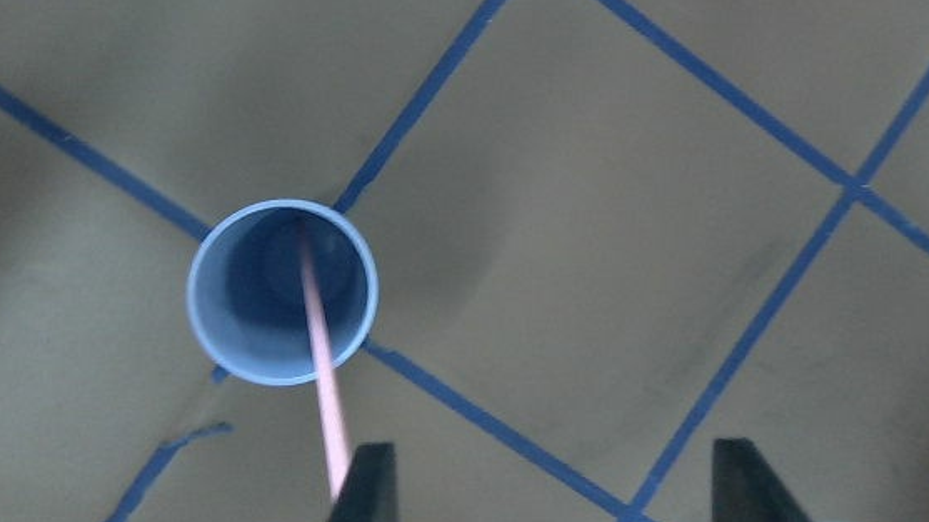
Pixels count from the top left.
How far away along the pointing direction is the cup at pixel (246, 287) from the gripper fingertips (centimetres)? 24.0 centimetres
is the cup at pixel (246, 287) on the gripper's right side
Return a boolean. false
